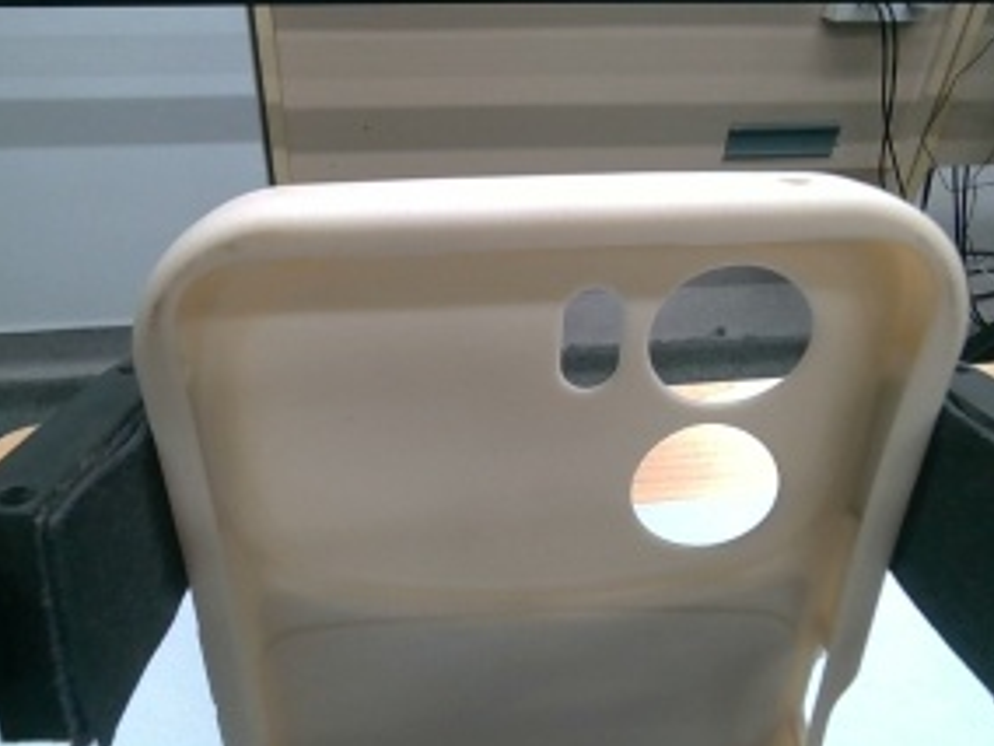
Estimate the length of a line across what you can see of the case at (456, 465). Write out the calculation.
Actual size ≈ 7.7 cm
Endpoints: (166, 465), (915, 465)
Apparent size = 915 - 166 = 749 px
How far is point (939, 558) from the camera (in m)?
0.079
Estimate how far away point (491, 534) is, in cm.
8.4
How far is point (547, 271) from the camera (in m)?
0.072
